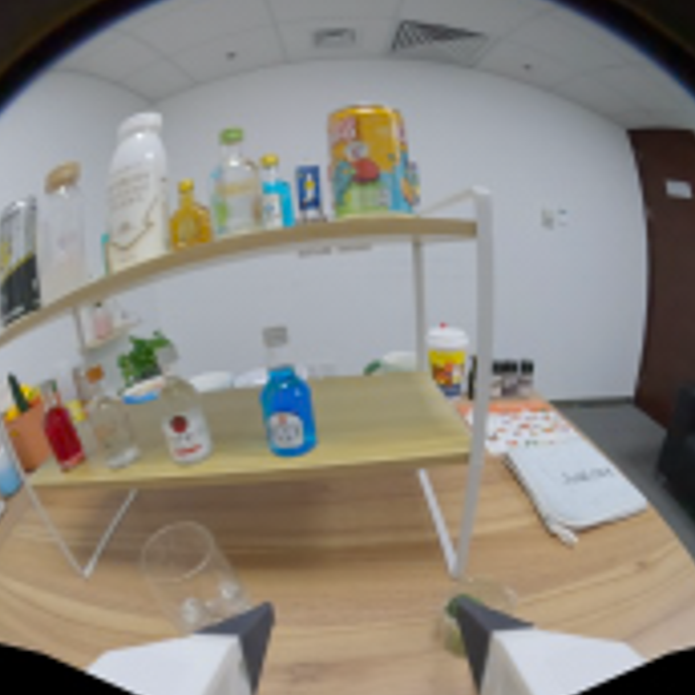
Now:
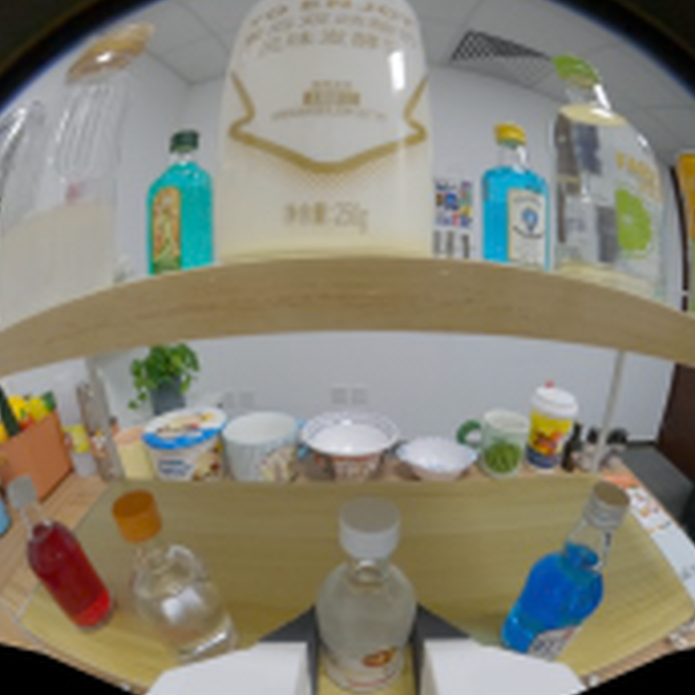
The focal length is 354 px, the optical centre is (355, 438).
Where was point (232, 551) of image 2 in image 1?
[153, 424]
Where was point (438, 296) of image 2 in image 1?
[137, 272]
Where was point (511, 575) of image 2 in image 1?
hidden
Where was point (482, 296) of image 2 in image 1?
[145, 268]
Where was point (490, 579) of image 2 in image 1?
hidden
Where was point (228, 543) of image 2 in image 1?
[152, 422]
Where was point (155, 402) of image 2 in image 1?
hidden
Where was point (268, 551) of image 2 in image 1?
hidden
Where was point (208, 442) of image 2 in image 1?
hidden
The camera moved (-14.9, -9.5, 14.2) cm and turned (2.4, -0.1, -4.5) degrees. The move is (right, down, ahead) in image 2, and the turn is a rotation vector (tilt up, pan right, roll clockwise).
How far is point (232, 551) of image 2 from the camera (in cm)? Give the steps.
Match in image 1: (153, 424)
Lens distortion: too large to triangulate
Depth by eye ≈ 21.9 cm
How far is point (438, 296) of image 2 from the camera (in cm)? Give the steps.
Match in image 1: (137, 272)
Lens distortion: too large to triangulate
Depth by eye ≈ 4.7 cm
